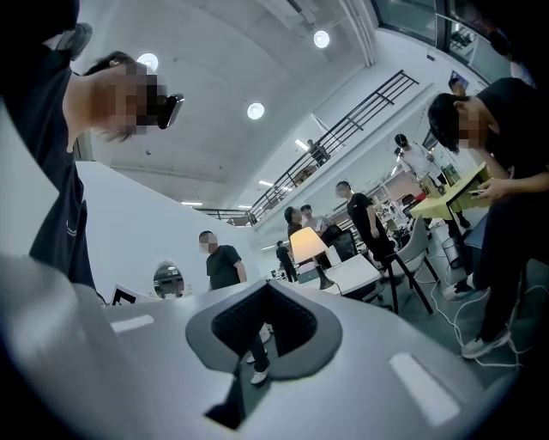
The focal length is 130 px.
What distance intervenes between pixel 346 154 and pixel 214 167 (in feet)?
16.93

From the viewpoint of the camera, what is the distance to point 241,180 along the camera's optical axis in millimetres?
6272

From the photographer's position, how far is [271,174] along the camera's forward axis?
6461mm

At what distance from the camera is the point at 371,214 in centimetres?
142.9

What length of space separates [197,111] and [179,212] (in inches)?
139.74

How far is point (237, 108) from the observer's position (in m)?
3.55

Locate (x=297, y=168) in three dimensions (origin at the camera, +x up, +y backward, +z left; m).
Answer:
(1.658, -4.193, -0.835)

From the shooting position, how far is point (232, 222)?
17.492 feet

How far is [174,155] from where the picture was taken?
4.14 meters

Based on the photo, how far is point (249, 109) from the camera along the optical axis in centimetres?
299.6

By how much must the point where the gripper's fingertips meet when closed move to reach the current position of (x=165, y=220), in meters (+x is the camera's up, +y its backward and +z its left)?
(0.014, -1.791, 1.838)

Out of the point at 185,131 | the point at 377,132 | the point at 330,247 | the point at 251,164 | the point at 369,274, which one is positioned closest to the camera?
the point at 369,274

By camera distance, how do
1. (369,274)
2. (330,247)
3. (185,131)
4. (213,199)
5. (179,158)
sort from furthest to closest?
(213,199), (179,158), (185,131), (330,247), (369,274)

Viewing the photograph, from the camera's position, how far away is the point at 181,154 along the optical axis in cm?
422.0

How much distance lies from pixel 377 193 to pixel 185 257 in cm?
457.3

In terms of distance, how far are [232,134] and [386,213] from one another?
550.4 cm

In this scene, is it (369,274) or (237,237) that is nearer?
(369,274)

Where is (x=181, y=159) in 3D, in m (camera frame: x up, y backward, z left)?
(2.374, -4.389, 3.674)

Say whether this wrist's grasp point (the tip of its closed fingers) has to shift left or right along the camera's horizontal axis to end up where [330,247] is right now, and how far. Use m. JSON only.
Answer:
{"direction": "right", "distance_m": 0.494}

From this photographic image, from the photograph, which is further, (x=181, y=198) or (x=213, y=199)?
(x=213, y=199)

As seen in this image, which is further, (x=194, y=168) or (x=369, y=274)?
(x=194, y=168)

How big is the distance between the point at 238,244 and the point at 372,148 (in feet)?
13.01

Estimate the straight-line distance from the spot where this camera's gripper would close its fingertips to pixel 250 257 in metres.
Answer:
2.82

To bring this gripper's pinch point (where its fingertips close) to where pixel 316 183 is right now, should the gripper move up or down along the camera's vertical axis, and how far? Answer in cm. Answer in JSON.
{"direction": "up", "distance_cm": 102.8}

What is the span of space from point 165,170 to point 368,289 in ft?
22.75

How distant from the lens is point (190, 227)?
2169 millimetres

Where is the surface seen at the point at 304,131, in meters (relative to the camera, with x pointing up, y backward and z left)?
(3.588, -4.774, -1.355)
